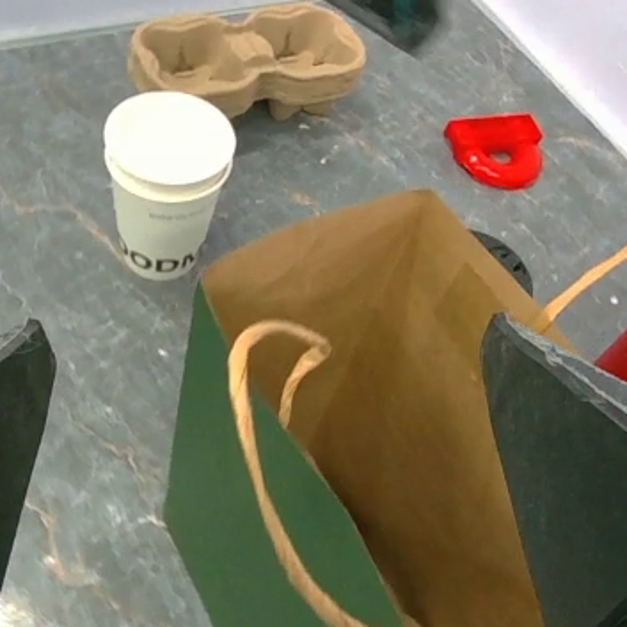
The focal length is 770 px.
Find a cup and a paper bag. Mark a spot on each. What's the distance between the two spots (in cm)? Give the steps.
Cup: pixel (169, 135), depth ~ 52.4 cm
Paper bag: pixel (379, 276), depth ~ 36.3 cm
Difference in the image plane ~ 15.1 cm
Depth difference = 52.4 - 36.3 = 16.1 cm
Distance = sqrt(difference in the image plane**2 + depth difference**2) = sqrt(15.1**2 + 16.1**2) = 22.1 cm
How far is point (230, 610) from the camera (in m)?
0.411
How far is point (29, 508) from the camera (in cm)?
47.8
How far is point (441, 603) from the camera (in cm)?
40.2
